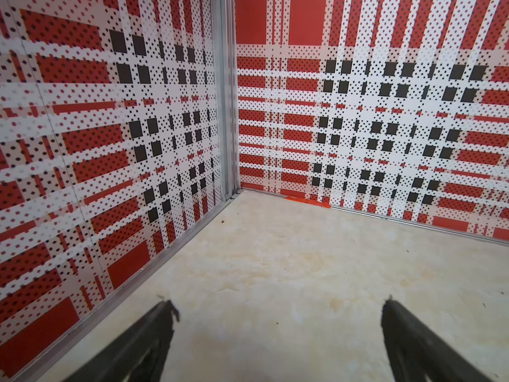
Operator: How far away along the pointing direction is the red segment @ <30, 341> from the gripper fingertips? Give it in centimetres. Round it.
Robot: About 8 cm along the axis.
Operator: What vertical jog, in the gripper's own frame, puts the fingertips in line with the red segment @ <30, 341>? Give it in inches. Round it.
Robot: Go 6 in down.
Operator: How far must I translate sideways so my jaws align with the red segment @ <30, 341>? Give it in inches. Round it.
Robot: About 11 in left, I think.
